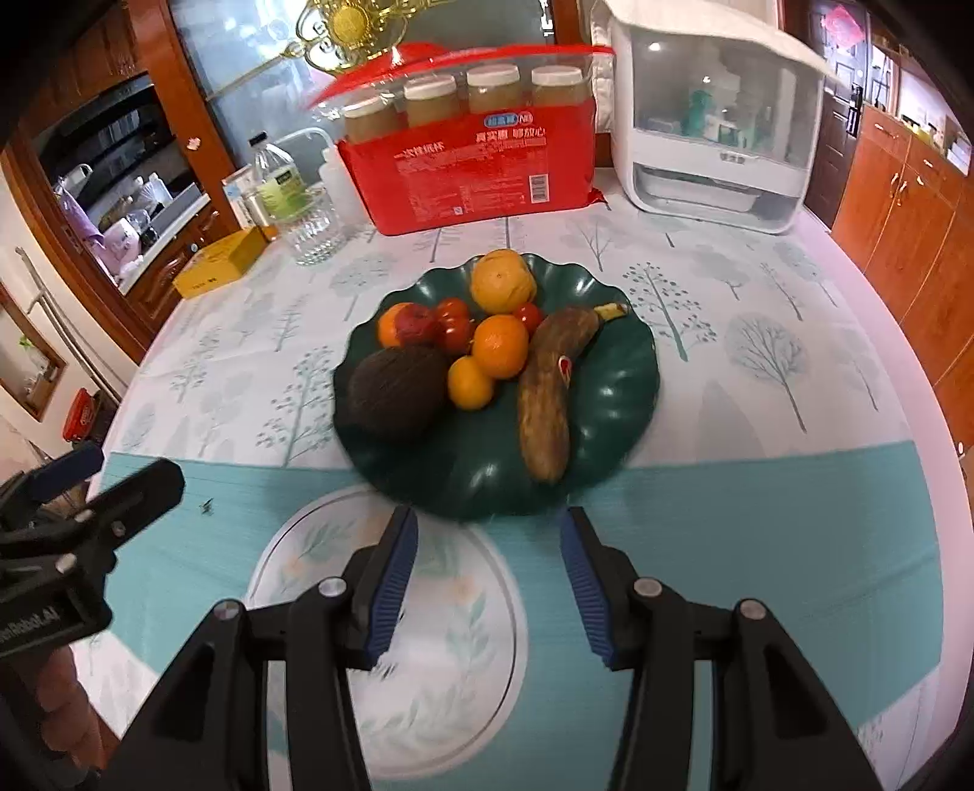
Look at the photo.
Edge to edge, the red fruit located at (417, 328) spans 3.2 cm.
Measured point to point, the browned banana located at (563, 336) and the red fruit located at (417, 328) are 10.0 cm apart.
Looking at the smaller red tomato located at (451, 308) and the red fruit located at (417, 328), what sits nearer the lens is the red fruit.
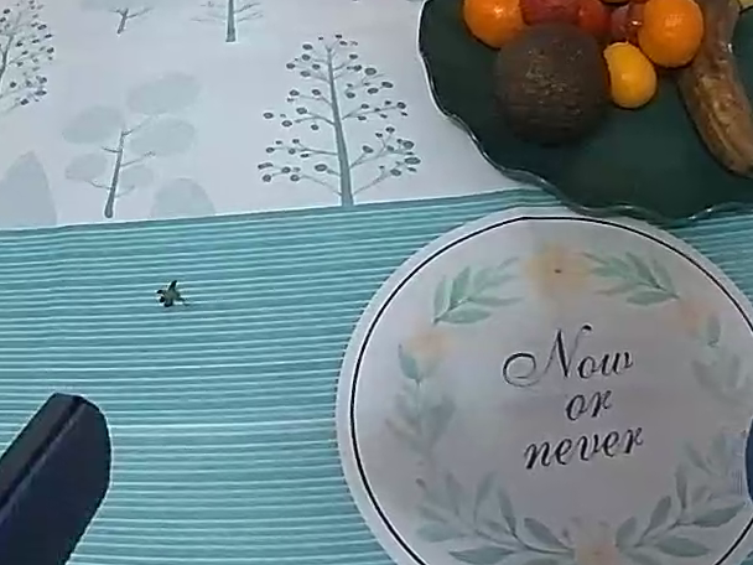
Edge to edge, the avocado located at (550, 78) spans 5.8 cm.
Measured point to point, the avocado located at (550, 78) and the dark green scalloped plate located at (647, 167) are 7.5 cm apart.
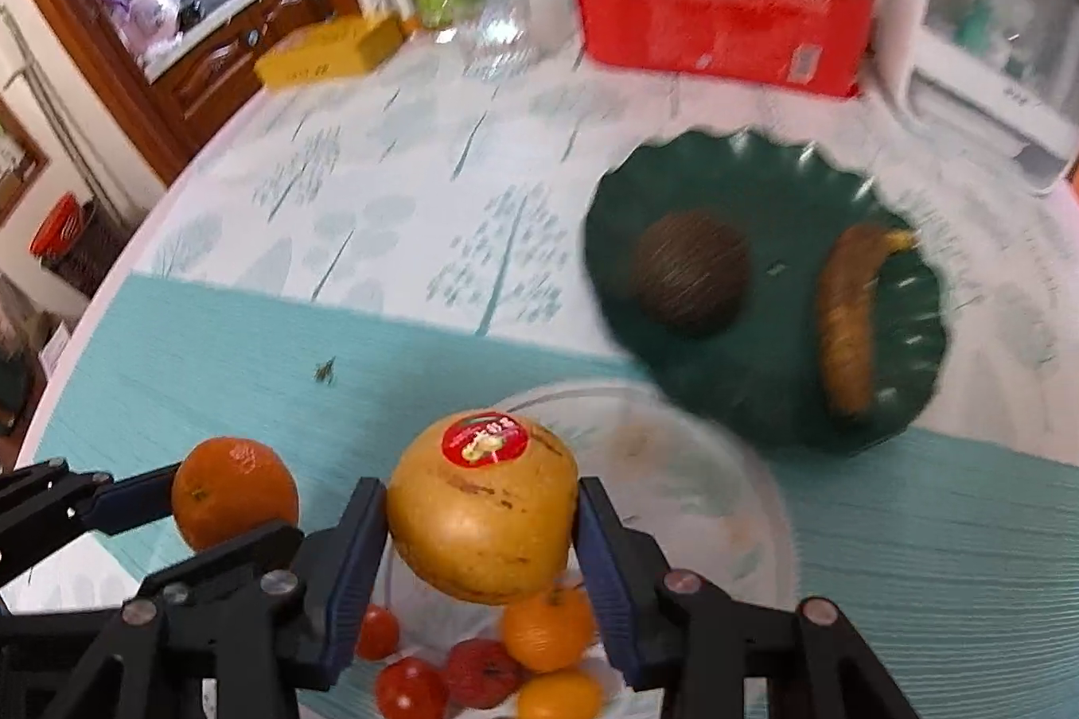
Edge to edge, the red sticker located at (478, 441) spans 2.0 cm.
Measured point to point, the red sticker located at (478, 441) and the browned elongated fruit located at (845, 286) are 22.3 cm apart.
